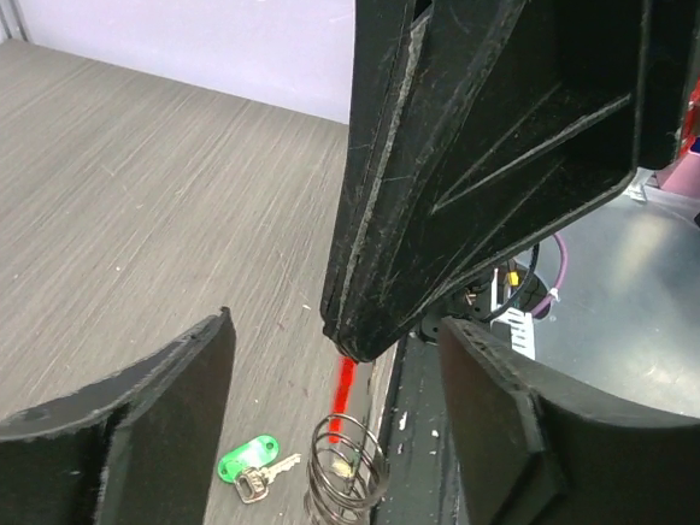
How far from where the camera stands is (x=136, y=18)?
712 mm

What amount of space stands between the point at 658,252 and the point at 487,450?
626 millimetres

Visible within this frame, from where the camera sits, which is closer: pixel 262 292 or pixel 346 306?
pixel 346 306

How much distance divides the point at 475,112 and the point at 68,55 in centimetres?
85.1

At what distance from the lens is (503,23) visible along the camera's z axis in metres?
0.073

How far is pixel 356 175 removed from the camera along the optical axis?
99 millimetres

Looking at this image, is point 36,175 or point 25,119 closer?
point 36,175

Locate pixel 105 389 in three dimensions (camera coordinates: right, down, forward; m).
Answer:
(-0.046, 0.024, 0.088)

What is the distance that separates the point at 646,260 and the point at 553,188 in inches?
22.76

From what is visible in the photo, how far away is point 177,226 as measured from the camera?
51.9 centimetres

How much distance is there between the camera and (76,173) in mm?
555

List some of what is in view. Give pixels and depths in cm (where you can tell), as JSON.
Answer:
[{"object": "green key", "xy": [248, 458], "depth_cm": 35.8}, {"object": "silvery coil", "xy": [341, 472]}]

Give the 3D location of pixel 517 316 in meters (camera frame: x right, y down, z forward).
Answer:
(0.177, 0.057, 0.500)

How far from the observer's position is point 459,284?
0.362 feet

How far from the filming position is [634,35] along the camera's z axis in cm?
8.6

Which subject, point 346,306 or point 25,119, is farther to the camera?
point 25,119

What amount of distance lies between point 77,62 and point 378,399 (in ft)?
2.288

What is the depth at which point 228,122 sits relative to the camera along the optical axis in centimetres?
67.3
